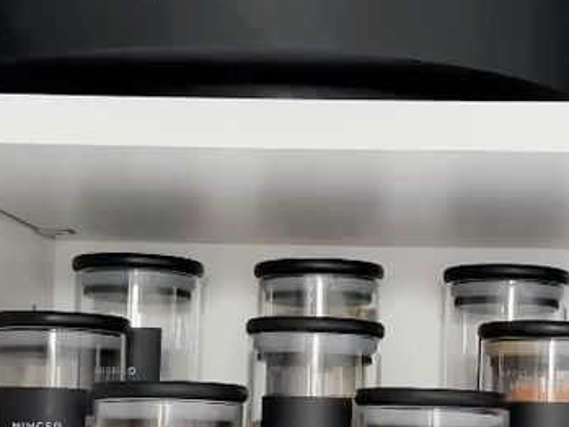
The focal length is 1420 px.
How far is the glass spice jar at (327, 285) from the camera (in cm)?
100.0
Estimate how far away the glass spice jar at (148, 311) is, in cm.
102.5
